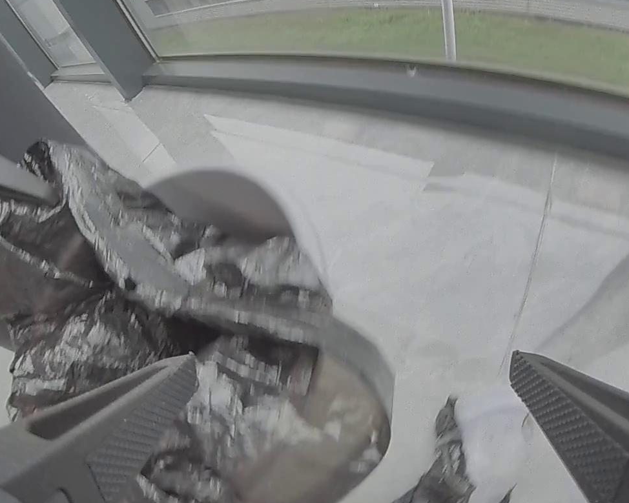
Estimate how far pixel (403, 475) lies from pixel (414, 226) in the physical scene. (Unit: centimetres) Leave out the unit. 28.8
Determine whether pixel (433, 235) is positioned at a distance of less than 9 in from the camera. No.
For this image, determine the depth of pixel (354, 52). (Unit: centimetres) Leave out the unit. 56.6
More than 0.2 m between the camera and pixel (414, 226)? Yes.
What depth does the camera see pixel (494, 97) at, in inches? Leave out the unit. 16.4
